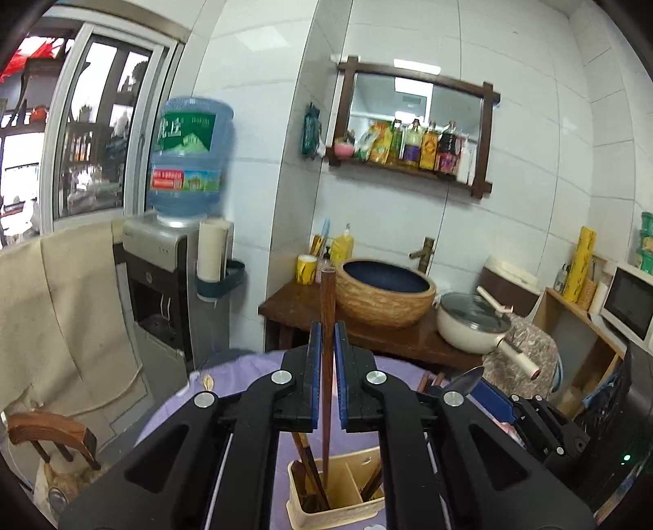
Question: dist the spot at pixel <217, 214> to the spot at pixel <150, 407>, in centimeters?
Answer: ~103.6 centimeters

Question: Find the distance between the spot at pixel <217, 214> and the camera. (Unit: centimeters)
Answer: I'd estimate 86.5 centimeters.

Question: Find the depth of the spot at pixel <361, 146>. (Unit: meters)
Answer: 0.969 meters, roughly.

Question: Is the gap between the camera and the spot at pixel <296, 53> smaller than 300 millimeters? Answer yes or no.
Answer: no

